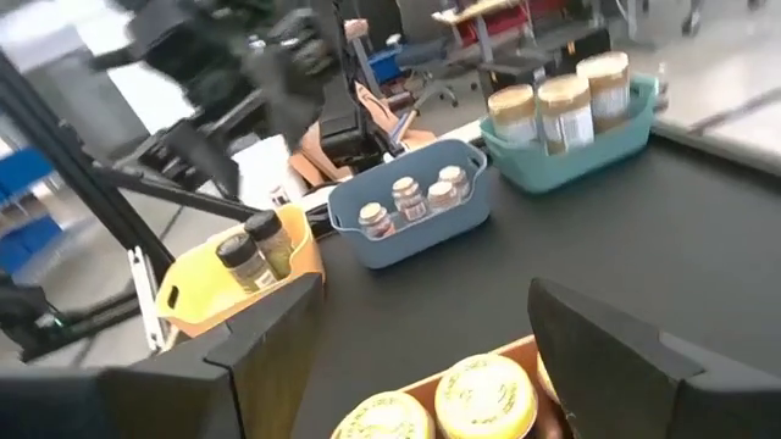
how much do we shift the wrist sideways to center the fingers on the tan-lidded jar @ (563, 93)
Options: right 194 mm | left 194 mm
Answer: right 194 mm
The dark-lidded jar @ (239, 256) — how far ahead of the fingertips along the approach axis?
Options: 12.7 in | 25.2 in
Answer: 12.7 in
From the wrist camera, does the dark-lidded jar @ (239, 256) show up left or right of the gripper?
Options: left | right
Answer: left
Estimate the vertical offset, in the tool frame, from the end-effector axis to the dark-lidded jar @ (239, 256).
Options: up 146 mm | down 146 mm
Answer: down 146 mm
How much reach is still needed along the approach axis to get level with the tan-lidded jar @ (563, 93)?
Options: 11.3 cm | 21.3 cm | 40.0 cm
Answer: 40.0 cm
